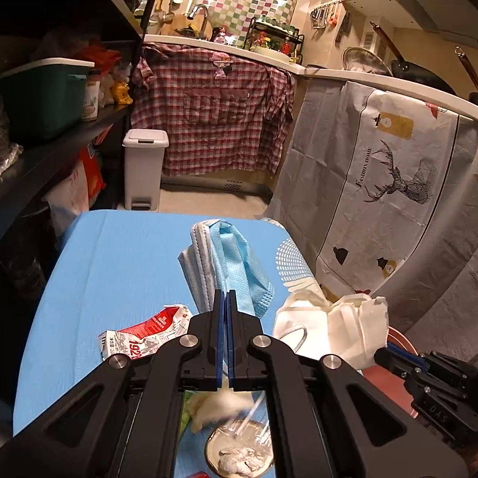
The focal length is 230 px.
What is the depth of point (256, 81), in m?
0.917
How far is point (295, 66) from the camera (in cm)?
89.7
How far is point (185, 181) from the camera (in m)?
1.267
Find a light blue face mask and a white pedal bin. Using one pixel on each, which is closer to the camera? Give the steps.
Light blue face mask: at (232, 266), depth ~ 14.6 cm
White pedal bin: at (144, 145), depth ~ 79.8 cm
Depths: 14.6 < 79.8
Closer to the camera: light blue face mask
